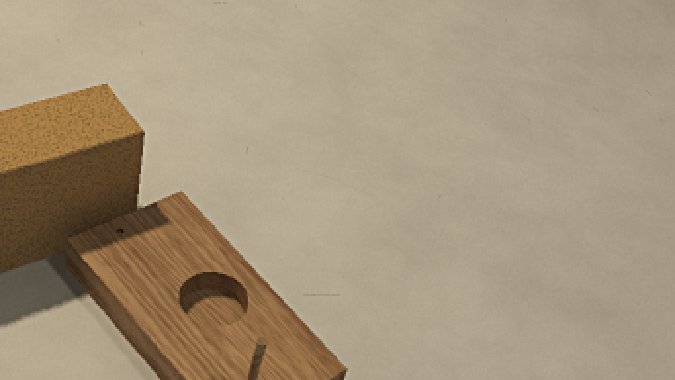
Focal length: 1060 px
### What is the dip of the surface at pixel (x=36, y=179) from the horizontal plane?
90°

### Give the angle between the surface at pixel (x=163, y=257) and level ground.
0°

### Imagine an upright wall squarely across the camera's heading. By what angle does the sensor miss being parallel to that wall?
43°

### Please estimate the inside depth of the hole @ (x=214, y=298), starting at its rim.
0.014 m

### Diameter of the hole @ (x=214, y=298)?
0.036 m

